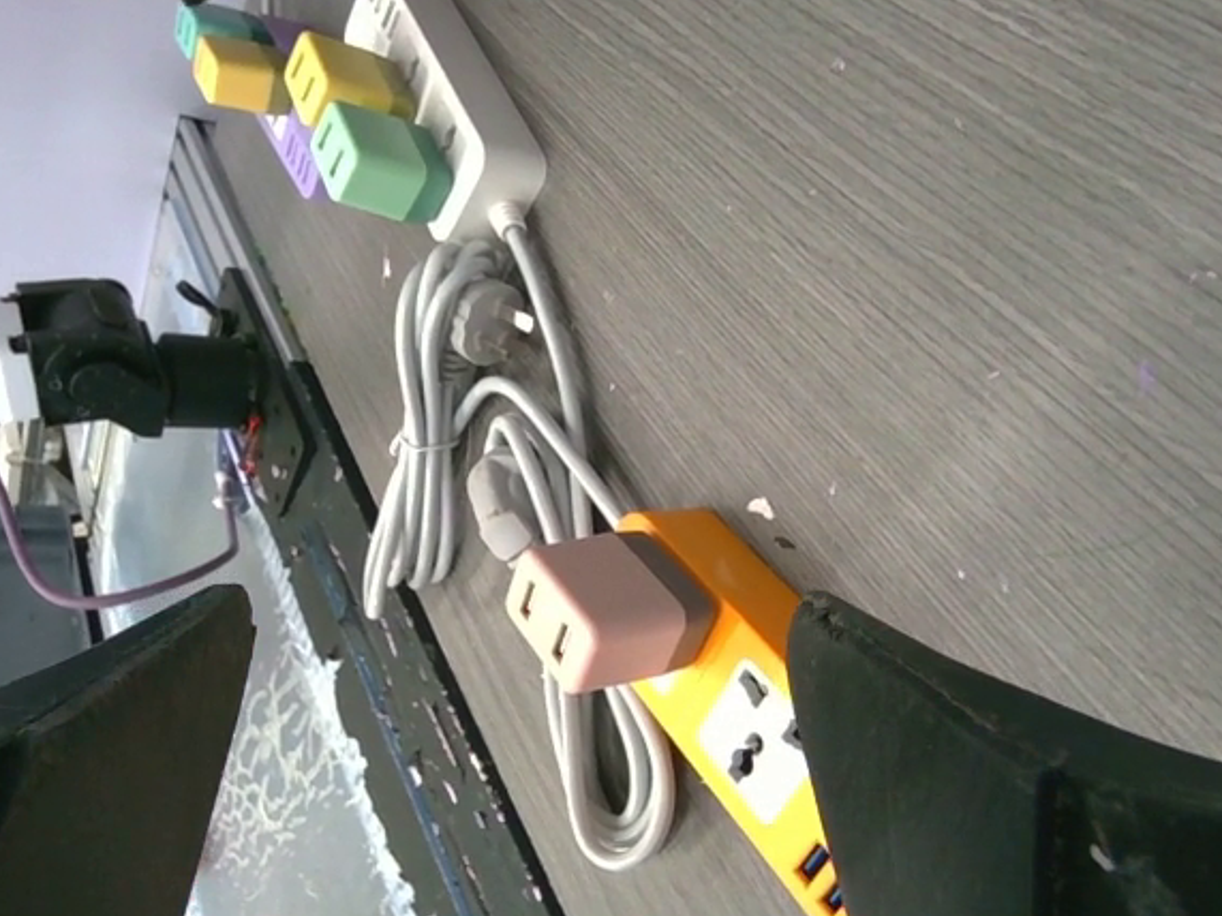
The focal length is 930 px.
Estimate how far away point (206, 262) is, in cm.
74.1
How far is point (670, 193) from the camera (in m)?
0.320
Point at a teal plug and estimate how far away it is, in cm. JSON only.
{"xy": [386, 176], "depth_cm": 36.2}
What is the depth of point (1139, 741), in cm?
8.3
